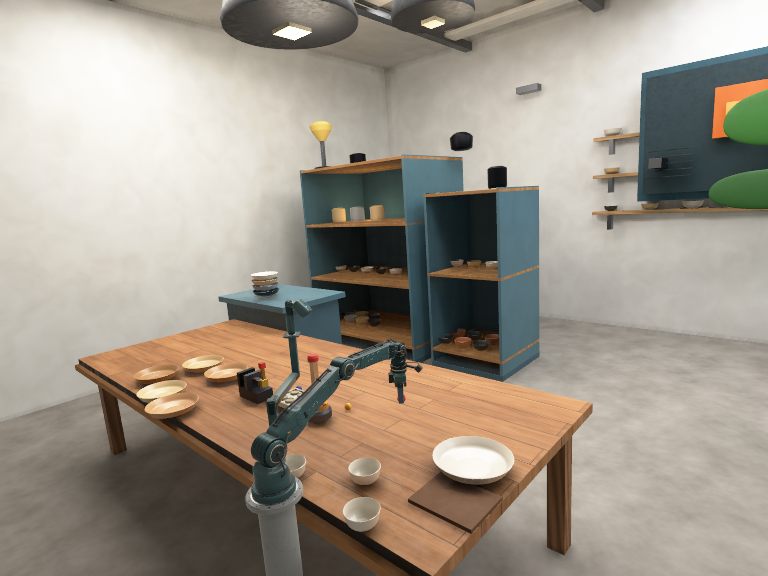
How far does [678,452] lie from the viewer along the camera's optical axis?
3071 millimetres

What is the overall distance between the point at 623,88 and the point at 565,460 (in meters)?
4.964

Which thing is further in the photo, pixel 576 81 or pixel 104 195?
pixel 576 81

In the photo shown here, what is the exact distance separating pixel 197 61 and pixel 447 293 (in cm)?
400.7

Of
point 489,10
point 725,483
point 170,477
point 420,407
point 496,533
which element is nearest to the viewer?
point 420,407

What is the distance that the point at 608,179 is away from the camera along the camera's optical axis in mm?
5536

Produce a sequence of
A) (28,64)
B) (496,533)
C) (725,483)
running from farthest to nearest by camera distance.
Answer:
1. (28,64)
2. (725,483)
3. (496,533)

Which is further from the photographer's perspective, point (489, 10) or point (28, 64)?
point (489, 10)

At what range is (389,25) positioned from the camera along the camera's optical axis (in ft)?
17.880

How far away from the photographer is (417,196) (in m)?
4.812

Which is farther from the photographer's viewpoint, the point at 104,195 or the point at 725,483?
the point at 104,195

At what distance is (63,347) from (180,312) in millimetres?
1210

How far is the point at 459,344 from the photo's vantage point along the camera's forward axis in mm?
4788

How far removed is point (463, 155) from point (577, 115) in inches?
68.26

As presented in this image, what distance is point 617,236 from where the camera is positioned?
226.38 inches

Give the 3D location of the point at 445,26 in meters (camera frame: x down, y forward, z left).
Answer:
(-2.400, 4.174, -0.565)

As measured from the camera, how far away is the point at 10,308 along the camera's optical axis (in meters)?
4.259

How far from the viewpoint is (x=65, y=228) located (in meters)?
4.531

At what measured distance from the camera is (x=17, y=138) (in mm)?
4203

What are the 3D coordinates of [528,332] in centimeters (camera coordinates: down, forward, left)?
(46.6, 476.6, -151.4)

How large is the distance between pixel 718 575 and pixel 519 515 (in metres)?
0.911

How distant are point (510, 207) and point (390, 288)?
8.616ft

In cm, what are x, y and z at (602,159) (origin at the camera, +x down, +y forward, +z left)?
(-161.2, 570.4, -274.1)
